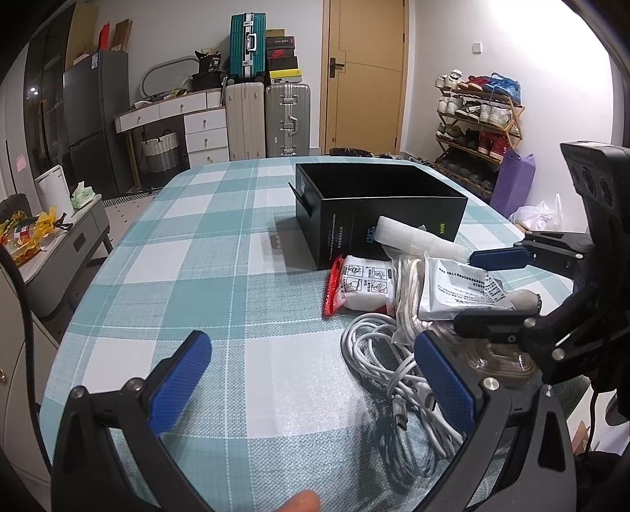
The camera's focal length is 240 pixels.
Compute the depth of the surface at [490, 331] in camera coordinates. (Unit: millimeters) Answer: Approximately 100 mm.
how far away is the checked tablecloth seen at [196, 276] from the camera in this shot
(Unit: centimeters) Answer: Somewhere near 23.0 cm.
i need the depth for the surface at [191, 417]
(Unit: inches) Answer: It's about 4.8 in away.
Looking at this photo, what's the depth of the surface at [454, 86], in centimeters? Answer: About 113.5 cm from the camera.
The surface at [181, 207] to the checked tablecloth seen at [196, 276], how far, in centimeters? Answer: About 19.7 cm apart.
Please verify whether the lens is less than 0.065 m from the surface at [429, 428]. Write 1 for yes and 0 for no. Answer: 0
